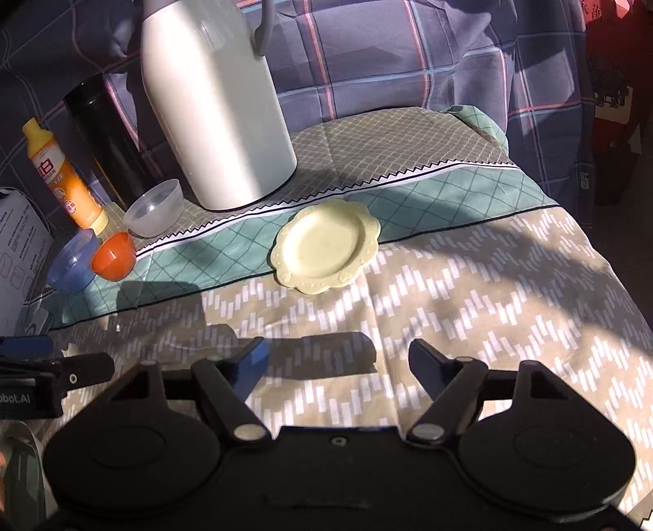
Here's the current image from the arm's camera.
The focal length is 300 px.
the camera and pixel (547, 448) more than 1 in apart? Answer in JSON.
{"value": true}

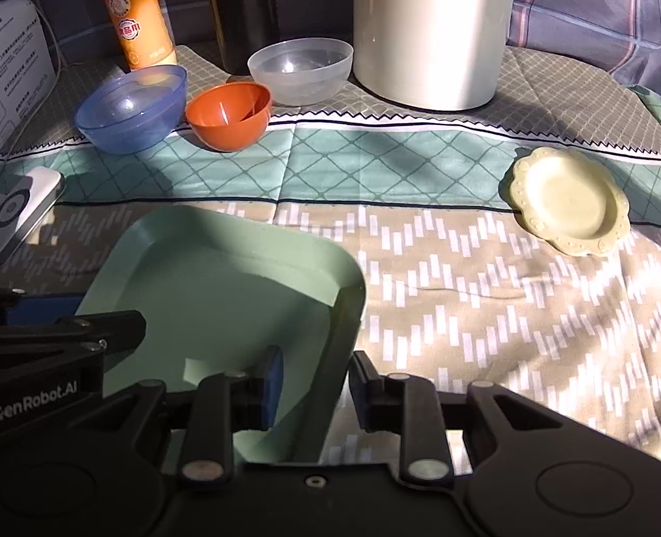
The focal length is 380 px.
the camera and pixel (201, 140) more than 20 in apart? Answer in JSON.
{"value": false}

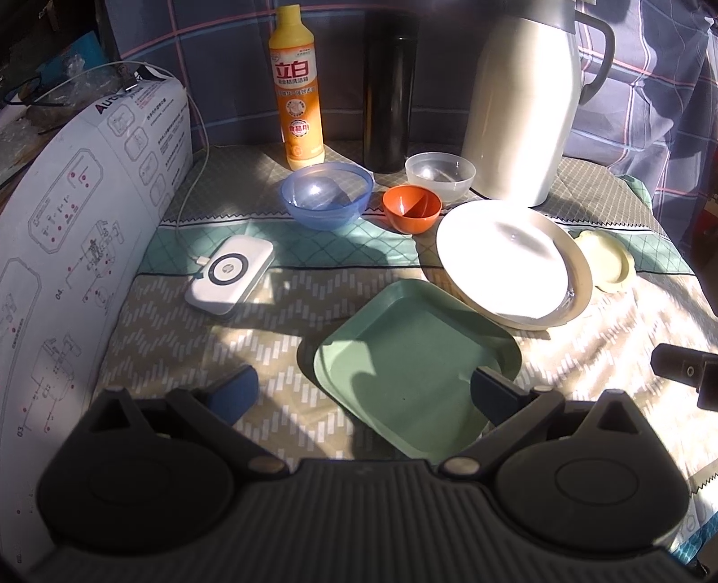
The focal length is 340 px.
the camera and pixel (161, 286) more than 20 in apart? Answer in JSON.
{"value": false}

